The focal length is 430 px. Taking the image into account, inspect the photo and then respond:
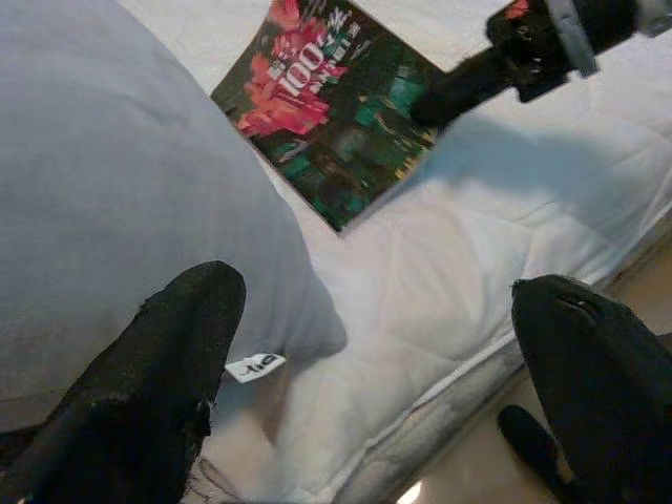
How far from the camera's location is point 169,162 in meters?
0.176

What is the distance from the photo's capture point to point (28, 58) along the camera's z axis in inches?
6.54

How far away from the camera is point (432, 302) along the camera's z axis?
0.313m

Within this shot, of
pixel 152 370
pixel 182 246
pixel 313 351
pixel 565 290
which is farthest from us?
pixel 313 351

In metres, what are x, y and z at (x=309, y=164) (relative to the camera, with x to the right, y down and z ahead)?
(-0.026, -0.073, 0.354)

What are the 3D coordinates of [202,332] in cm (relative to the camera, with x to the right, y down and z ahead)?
(-2.6, 1.5, 8.0)

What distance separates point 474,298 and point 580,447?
25.8 cm

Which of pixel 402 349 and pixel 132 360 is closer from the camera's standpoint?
pixel 132 360

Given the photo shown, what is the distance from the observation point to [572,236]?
0.363 meters

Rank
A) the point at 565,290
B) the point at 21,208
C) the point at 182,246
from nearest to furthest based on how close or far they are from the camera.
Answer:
the point at 565,290
the point at 21,208
the point at 182,246

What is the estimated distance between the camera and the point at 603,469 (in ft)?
0.226

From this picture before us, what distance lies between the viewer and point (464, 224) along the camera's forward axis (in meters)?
0.339

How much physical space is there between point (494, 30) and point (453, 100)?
50 millimetres

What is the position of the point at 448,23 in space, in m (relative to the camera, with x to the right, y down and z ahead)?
(0.121, -0.255, 0.476)

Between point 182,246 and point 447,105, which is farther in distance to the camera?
point 447,105

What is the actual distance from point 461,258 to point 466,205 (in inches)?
1.87

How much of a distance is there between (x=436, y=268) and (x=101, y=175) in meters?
0.235

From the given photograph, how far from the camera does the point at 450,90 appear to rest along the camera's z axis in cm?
29.3

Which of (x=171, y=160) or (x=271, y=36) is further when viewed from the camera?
(x=271, y=36)

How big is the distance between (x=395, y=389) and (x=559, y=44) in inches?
9.29

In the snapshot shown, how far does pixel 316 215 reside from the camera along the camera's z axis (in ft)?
1.112

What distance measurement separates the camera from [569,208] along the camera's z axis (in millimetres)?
364

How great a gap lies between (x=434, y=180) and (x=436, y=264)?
0.249 ft
